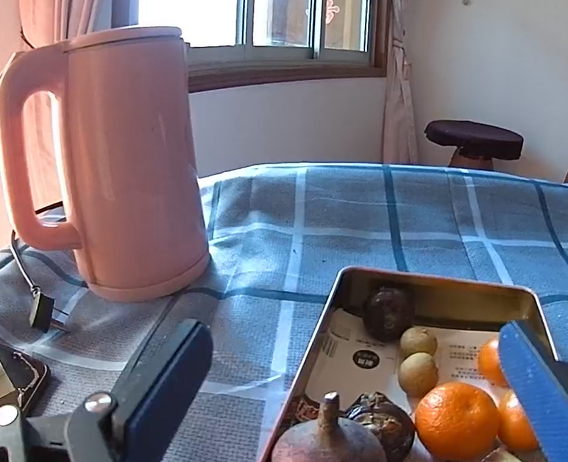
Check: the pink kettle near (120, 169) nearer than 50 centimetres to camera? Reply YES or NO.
YES
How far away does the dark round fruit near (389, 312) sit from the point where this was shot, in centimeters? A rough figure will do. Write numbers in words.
twenty-six centimetres
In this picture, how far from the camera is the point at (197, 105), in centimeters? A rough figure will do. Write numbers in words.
one hundred twenty-one centimetres
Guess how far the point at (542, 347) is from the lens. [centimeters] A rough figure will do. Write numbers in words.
eight centimetres
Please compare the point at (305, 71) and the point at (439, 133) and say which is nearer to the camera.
the point at (305, 71)
